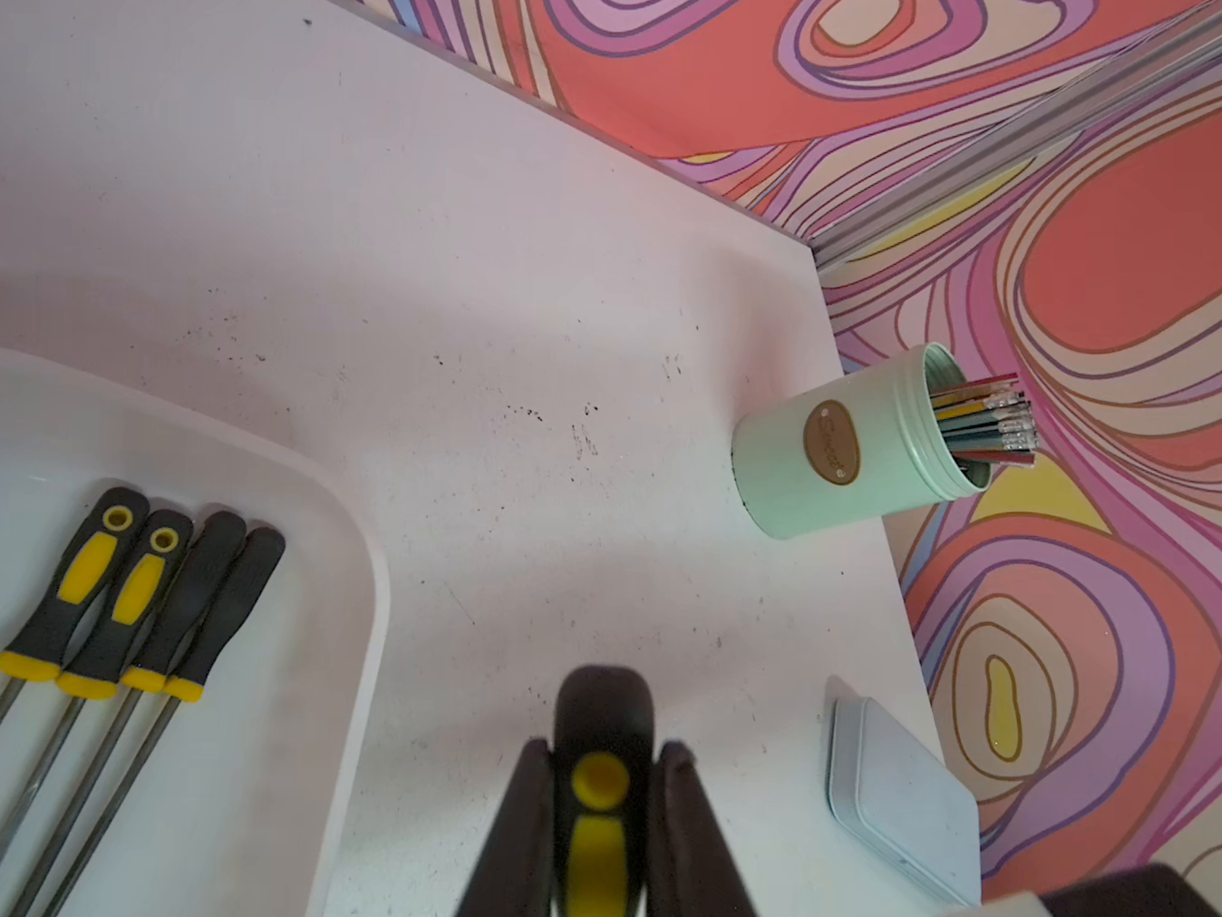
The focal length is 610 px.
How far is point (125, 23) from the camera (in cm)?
28.3
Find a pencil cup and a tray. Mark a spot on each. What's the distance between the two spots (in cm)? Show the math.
Pencil cup: pixel (844, 454), depth: about 43.1 cm
Tray: pixel (204, 885), depth: about 21.4 cm
Difference in the image plane: about 34.1 cm
Depth difference = 43.1 - 21.4 = 21.7 cm
Total distance = sqrt(difference in the image plane^2 + depth difference^2) = sqrt(34.1^2 + 21.7^2) = 40.4 cm
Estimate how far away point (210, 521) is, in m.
0.233
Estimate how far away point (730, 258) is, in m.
0.601
